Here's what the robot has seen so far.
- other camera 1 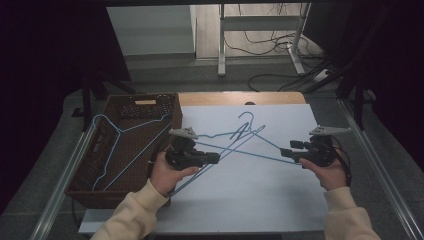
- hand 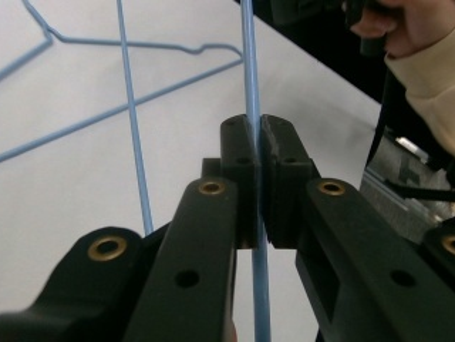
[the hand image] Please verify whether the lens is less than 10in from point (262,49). no
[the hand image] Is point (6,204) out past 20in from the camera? no
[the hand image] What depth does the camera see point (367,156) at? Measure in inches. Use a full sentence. The scene depth at point (367,156) is 16.0in.
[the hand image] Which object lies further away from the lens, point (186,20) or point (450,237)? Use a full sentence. Between point (186,20) and point (450,237), the greater distance from the camera belongs to point (186,20).
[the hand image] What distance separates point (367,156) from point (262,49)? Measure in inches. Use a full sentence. Measured point to point, point (367,156) and point (262,49) are 8.2in apart.
